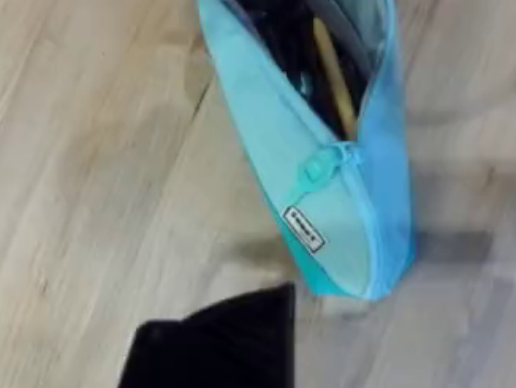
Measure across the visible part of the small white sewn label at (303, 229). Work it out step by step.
Actual size ≈ 3.2 cm
Edge pixels: (285, 209), (320, 248)
Size in pixels = √((320 - 285)² + (248 - 209)²) = 52 px
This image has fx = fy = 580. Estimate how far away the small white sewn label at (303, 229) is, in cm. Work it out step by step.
Depth = focal length · actual size / size in pixels = 580 · 3.2 / 52 = 35.7 cm
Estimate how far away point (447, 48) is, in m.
0.405
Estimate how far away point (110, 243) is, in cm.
41.5
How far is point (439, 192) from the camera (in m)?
0.397
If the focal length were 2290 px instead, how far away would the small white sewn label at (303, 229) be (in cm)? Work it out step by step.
Depth = focal length · actual size / size in pixels = 2290 · 3.2 / 52 = 140.9 cm
